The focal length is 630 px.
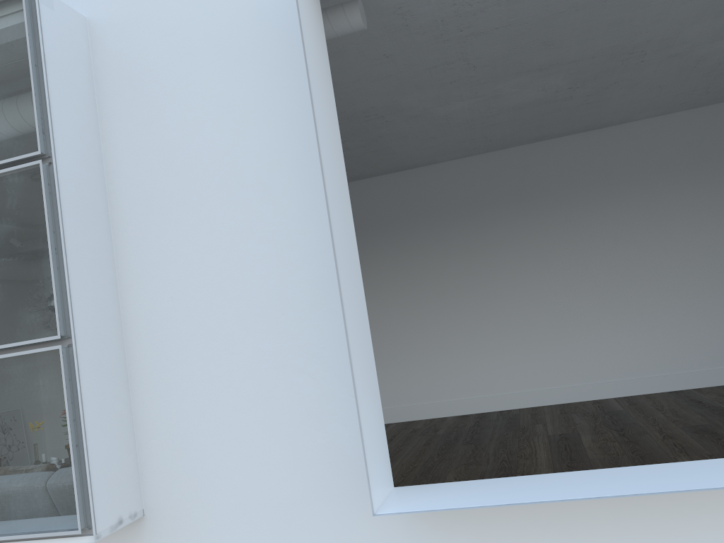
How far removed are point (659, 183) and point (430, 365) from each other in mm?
3525

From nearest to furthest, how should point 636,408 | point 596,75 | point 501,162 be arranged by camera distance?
point 596,75 < point 636,408 < point 501,162

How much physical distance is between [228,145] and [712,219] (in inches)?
254

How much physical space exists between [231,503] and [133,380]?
0.71 metres

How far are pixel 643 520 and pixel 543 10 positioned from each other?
3400mm

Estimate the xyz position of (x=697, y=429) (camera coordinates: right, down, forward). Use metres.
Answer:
(2.81, 1.32, 5.25)

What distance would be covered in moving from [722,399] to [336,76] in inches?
197

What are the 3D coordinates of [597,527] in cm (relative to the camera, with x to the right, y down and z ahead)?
(88, 96, 234)

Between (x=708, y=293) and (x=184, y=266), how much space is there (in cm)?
654

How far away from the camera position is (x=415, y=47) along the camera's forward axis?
15.1 feet

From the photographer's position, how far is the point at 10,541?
261 cm

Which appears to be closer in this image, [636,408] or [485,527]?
[485,527]

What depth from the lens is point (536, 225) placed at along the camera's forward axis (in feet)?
25.5

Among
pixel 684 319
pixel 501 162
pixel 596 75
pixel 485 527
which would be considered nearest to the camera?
pixel 485 527

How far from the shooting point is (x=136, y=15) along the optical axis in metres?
2.97

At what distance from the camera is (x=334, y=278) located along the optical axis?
104 inches

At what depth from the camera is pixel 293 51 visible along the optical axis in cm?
276

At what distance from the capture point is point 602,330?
296 inches

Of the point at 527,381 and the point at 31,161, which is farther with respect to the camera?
the point at 527,381

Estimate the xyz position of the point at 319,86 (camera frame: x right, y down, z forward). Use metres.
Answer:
(-0.17, -0.73, 2.48)

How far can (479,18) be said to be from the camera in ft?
14.1

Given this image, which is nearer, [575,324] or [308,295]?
[308,295]

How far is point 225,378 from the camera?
276cm
